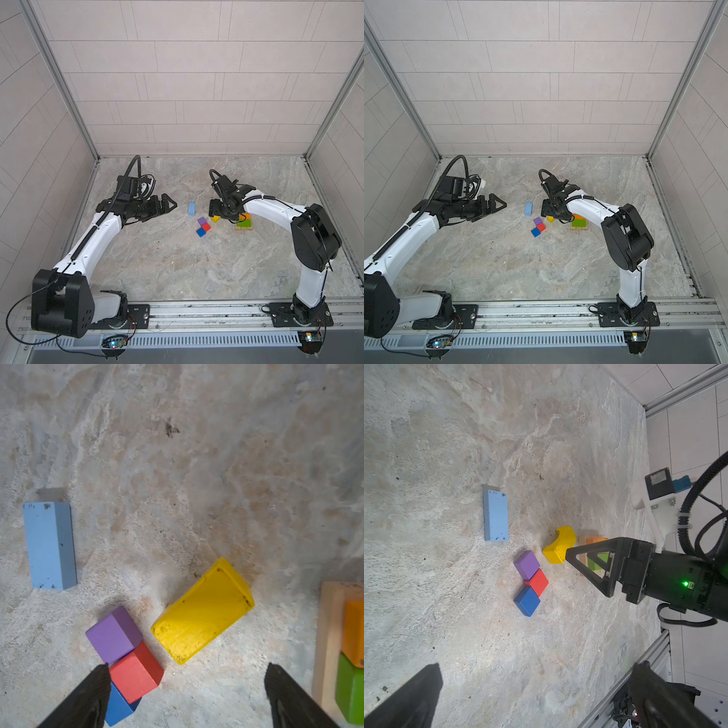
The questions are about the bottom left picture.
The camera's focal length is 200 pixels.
For this image, determine the depth of the yellow block at pixel 202,611. I need it in cm. -> 12
As seen by the hand camera, should the hand move up or down to line up on the yellow block at pixel 202,611? -> up
Is the yellow block at pixel 202,611 left or right of the gripper, and by how much? I need it in cm. -> right by 1
